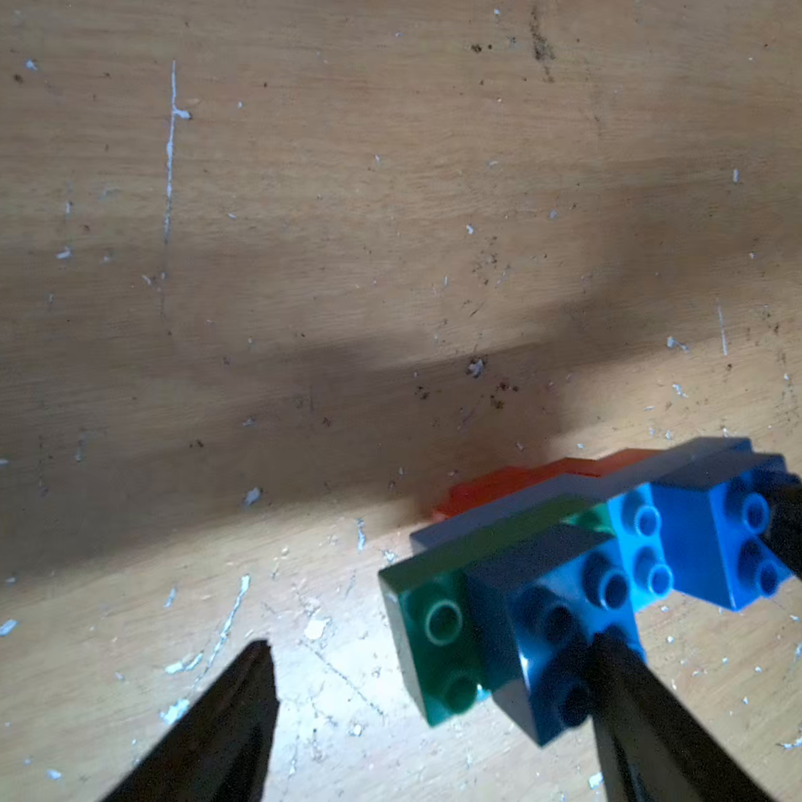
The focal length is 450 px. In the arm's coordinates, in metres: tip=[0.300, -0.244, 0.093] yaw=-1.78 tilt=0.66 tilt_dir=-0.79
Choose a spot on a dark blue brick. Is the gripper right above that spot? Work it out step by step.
Dark blue brick: pixel (552, 617)
Going straight down, the gripper lands at: (421, 659)
Gap right in the image ≈ 0.020 m
Gap up in the image ≈ 0.011 m
Image right, in the arm's axes = (cos(yaw), sin(yaw)) = (cos(-1.78), sin(-1.78)) = (-0.208, -0.978)
Image up, in the arm's axes = (-sin(yaw), cos(yaw)) = (0.978, -0.208)
Move = gap right × image right + gap up × image up = 0.020 × (-0.208, -0.978) + 0.011 × (0.978, -0.208) = (0.007, -0.022) m
New position = tip + move = (0.300, -0.244) + (0.007, -0.022) = (0.307, -0.266) m
Length of the move = √(0.007² + (-0.022)²) = 0.023 m
Lined up (within 0.02 m)? 0.023 ≥ 0.02, so no
